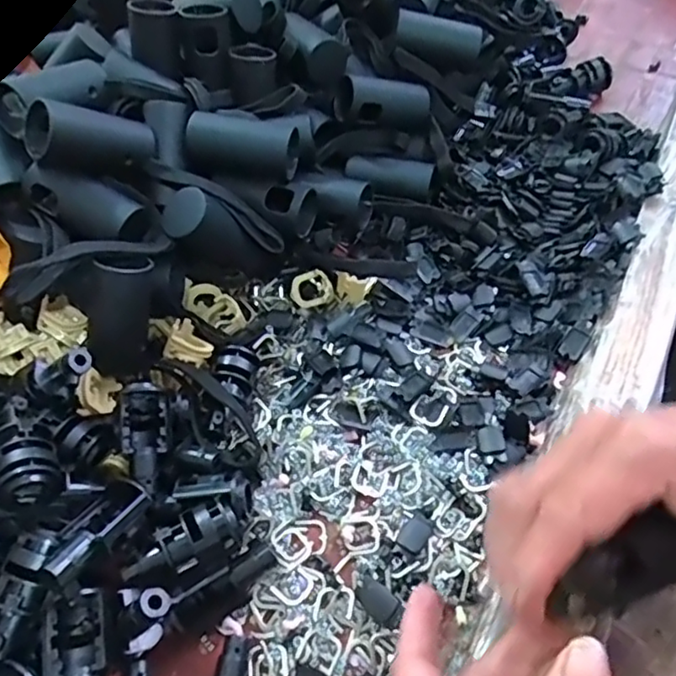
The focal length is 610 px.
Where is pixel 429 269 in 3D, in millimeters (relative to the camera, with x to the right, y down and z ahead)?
(58, -44, 388)

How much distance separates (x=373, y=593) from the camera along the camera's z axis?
28.6cm

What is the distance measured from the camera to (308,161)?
395mm

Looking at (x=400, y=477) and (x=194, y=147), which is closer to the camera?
(x=400, y=477)

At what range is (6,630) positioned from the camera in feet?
0.84

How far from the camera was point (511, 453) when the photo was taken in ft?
1.06

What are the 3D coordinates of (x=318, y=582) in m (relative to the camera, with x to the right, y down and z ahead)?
(-0.010, 0.119, 0.296)

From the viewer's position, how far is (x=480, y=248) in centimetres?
39.2

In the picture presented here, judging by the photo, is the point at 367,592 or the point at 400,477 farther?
the point at 400,477

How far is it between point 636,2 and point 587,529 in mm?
617

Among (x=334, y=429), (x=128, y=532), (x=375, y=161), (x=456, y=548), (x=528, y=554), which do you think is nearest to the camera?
(x=528, y=554)

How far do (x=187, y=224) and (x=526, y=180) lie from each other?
235 mm

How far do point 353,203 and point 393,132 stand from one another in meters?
0.08

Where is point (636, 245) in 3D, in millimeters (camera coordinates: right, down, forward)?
(196, -60, 397)

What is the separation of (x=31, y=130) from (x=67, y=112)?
0.03 metres

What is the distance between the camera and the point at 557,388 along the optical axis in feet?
1.17

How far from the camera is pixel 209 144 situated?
35.4 cm

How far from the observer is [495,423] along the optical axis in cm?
33.3

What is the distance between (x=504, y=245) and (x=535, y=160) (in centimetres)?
8.3

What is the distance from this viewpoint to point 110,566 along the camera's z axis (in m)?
0.27

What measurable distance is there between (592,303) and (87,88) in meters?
0.33

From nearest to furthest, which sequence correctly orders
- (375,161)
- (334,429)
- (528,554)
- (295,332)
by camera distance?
1. (528,554)
2. (334,429)
3. (295,332)
4. (375,161)

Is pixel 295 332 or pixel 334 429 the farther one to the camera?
pixel 295 332
